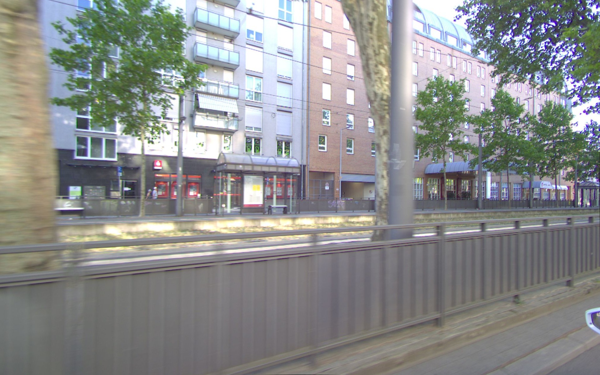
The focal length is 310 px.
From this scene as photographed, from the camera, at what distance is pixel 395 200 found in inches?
119

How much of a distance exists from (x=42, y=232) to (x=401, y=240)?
393 centimetres

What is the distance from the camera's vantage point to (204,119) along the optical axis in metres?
26.1

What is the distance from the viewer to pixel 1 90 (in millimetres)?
3051

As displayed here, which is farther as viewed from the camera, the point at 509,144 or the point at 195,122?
the point at 509,144

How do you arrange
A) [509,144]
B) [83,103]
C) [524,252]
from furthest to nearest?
[509,144] → [83,103] → [524,252]

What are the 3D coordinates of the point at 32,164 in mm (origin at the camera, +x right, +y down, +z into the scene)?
(-2960, -261, 3368)

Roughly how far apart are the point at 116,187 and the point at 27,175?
82.7 feet

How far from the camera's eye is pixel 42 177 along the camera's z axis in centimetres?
344

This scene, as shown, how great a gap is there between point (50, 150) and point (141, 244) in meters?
6.34

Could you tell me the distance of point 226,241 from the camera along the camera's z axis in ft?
30.8

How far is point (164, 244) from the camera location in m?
8.95

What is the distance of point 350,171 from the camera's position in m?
35.9

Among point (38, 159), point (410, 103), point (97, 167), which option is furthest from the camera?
point (97, 167)

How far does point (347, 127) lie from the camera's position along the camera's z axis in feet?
117

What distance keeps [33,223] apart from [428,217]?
19.3m

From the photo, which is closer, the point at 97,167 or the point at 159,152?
the point at 97,167

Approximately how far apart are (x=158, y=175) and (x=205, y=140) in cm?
489

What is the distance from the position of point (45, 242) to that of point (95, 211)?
12.1 meters

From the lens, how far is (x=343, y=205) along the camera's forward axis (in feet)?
68.6

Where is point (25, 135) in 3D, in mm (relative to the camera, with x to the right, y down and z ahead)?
(-2932, -547, 3253)

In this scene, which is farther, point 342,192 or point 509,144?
point 342,192

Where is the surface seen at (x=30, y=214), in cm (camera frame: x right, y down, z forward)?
(-298, 26, 338)
